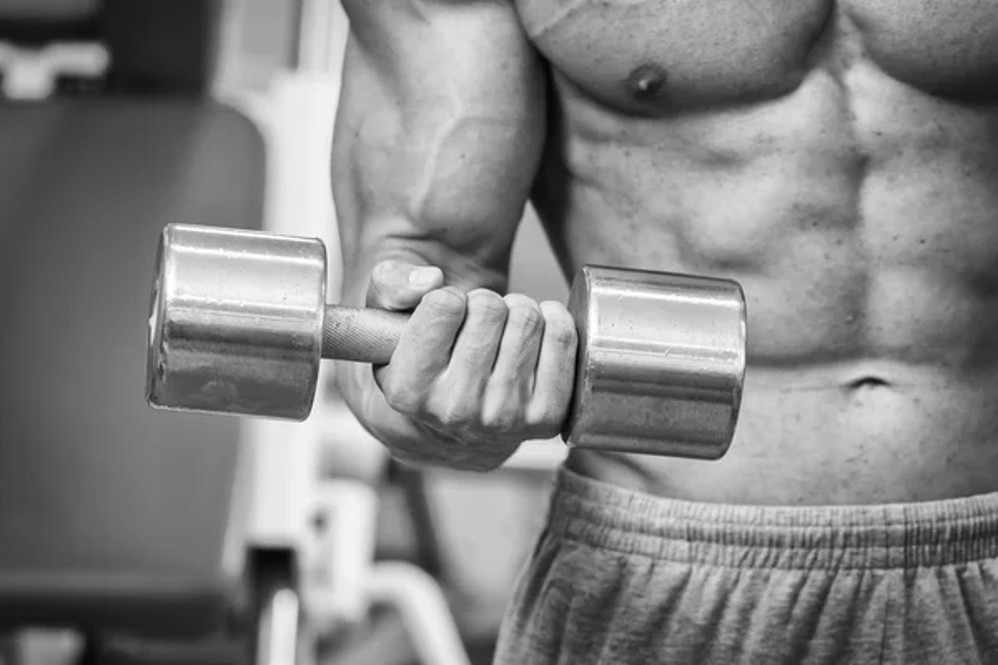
Are the camera and the dumbbell near <286, 330> less than 2.5 m apart? Write 1 for yes and 0 for no.
Answer: 1
So how far away from us is the surface at <958, 248> in this picture? (Unit: m)
Answer: ~1.3 m
Is the surface at <574, 49> located more distant from the camera compared to the surface at <481, 313>? Write 1 for yes and 0 for no.
Answer: 1
Tell me the distance between the camera and the surface at <355, 228>. (Unit: m)
Answer: ~1.4 m
